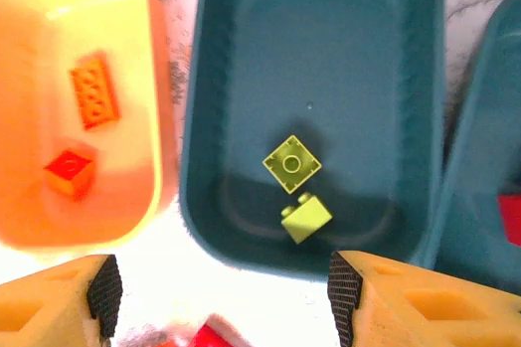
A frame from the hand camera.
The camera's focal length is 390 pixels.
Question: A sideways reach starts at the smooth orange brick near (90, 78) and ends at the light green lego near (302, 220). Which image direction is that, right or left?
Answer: right

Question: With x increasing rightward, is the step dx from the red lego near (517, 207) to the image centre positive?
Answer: no

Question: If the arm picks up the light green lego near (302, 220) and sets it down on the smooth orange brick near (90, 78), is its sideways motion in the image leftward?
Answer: yes

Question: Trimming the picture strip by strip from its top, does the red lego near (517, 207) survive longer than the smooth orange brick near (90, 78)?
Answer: yes

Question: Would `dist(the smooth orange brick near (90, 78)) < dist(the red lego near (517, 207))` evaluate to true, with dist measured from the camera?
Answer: no

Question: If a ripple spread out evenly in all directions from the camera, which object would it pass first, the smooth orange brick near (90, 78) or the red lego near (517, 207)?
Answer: the red lego

